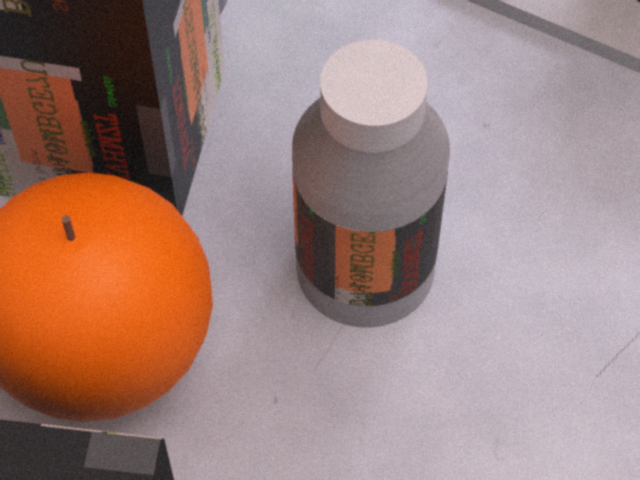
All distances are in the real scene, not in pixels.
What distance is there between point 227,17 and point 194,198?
82mm

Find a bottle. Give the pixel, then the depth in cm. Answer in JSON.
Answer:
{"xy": [369, 186], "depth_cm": 41.5}

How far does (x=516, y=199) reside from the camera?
19.94 inches

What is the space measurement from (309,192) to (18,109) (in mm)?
101

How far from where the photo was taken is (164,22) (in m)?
0.429

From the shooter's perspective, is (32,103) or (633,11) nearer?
(32,103)

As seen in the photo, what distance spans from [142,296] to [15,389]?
1.92 inches

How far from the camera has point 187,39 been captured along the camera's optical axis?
46.4 cm

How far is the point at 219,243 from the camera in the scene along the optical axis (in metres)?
0.498

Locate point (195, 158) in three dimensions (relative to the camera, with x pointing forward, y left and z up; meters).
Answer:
(0.509, 0.044, 0.029)

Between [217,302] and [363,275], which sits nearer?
[363,275]

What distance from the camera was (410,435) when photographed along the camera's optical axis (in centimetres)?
46.1

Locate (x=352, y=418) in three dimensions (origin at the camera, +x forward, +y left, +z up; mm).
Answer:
(464, -10, -57)

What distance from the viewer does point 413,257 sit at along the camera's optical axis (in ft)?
1.475

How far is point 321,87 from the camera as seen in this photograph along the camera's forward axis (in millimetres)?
404

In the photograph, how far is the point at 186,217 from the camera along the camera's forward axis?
503mm

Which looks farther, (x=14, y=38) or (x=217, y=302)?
(x=217, y=302)
